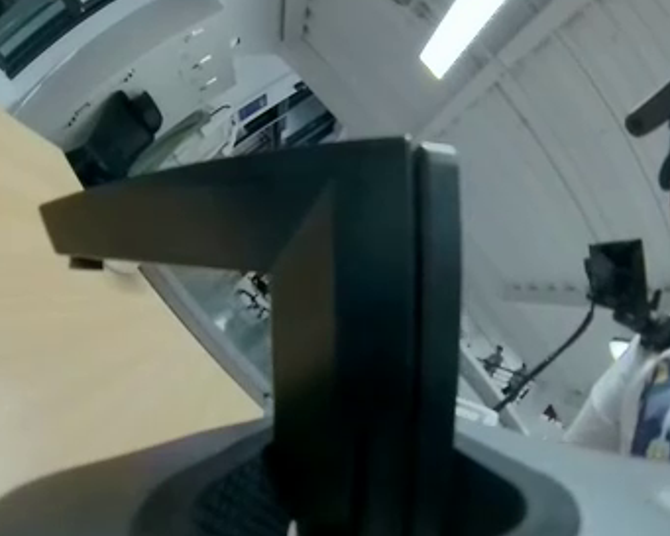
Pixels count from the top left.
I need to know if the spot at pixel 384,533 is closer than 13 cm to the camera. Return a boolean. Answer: True
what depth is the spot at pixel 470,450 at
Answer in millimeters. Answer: 63 mm
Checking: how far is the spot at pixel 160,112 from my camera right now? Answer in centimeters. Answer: 181.5 cm
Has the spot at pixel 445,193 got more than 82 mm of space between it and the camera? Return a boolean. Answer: False
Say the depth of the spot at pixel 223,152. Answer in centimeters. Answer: 339.8 cm
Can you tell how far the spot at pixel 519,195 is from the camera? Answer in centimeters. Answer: 212.2 cm
